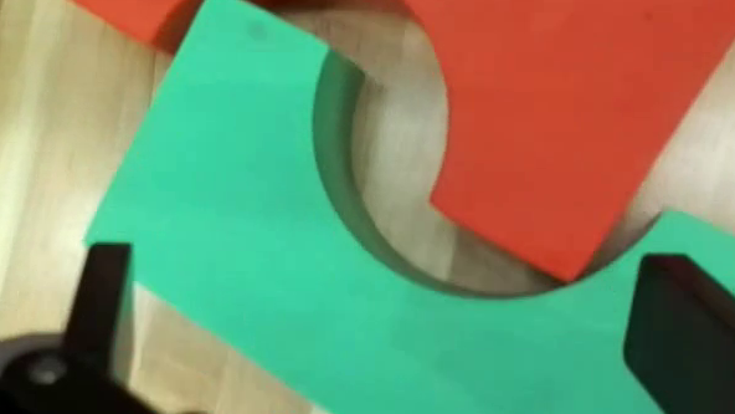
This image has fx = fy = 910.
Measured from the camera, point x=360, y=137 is 9.9 in away.
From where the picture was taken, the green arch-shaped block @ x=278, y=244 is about 8.4 in away.
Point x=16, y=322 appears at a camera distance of 10.9 in.
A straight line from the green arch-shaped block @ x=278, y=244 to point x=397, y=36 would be 2.9 in long.
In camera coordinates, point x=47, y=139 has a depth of 10.9 in.
